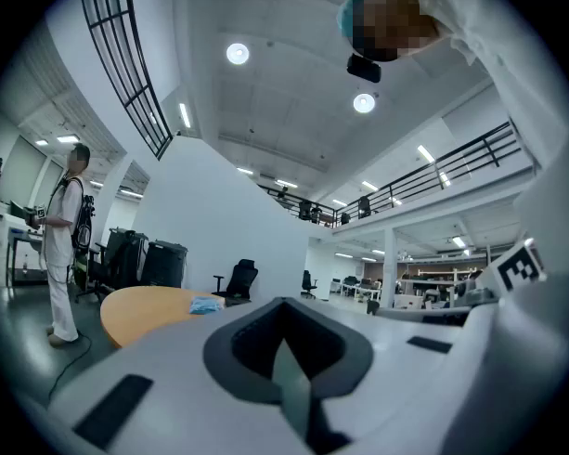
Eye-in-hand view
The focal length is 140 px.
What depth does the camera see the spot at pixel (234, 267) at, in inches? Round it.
Approximately 99 inches
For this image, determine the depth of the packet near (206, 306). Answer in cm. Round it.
Approximately 75 centimeters
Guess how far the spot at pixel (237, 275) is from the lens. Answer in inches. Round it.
Approximately 95 inches
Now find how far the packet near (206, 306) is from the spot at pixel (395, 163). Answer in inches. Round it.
Approximately 272 inches
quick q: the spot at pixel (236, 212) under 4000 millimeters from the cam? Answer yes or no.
Yes
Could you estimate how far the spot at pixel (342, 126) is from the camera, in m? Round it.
Approximately 4.03 meters
